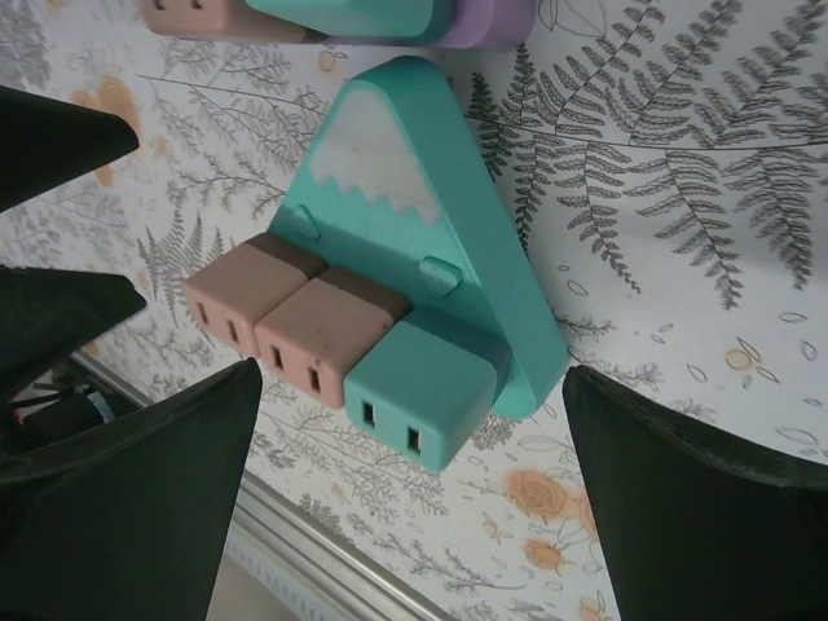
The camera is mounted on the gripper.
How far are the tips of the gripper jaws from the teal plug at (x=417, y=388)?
1.1cm.
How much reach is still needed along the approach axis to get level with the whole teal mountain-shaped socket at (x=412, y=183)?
5.4cm.
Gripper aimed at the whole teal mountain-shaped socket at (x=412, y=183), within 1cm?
No.
